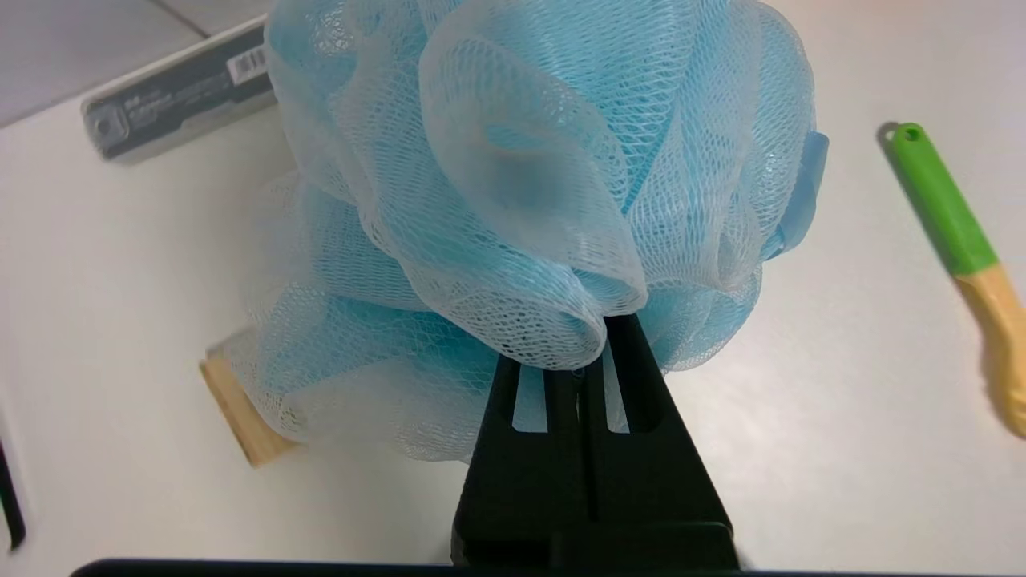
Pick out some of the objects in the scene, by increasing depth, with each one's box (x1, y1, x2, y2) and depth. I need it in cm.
green handled wooden spoon: [891, 123, 1026, 436], 24.2 cm
wooden block: [200, 353, 297, 468], 26.5 cm

